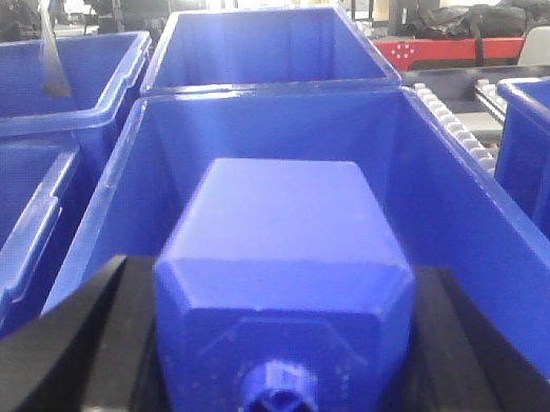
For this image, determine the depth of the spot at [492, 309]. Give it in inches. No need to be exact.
17 inches
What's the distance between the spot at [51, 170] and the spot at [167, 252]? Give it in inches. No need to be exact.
18 inches
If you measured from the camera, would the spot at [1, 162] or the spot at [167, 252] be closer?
the spot at [167, 252]
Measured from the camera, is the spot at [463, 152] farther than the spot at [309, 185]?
yep
